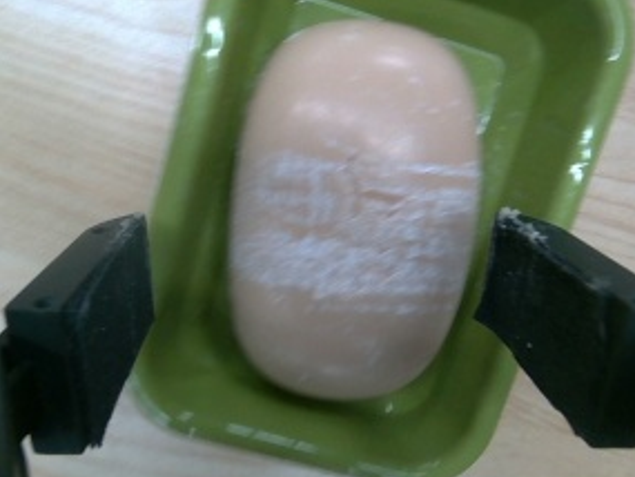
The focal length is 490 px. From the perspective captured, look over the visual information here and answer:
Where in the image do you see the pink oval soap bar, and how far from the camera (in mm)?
(355, 201), 103 mm

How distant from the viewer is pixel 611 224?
6.02 inches

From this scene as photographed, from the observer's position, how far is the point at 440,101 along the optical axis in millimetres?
102

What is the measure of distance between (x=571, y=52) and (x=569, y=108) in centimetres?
1.5

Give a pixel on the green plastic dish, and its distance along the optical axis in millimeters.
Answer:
[600,96], 113 millimeters

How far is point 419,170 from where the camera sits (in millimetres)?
103

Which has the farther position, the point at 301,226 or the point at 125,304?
the point at 301,226

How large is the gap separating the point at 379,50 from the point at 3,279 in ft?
0.41

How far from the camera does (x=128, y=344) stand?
0.275 feet

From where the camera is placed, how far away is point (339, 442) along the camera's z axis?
0.12 m

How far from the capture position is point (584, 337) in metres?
0.07

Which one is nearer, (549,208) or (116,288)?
(116,288)

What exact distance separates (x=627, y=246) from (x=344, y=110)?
11.0cm

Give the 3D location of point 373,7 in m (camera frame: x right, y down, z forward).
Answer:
(0.015, -0.062, 0.129)

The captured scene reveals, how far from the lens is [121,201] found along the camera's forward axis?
139mm

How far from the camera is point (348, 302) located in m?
0.11

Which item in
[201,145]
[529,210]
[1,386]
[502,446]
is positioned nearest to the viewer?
[1,386]

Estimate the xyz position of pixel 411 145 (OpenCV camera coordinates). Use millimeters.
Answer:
(19, -19, 102)

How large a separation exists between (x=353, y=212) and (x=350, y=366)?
1.40 inches
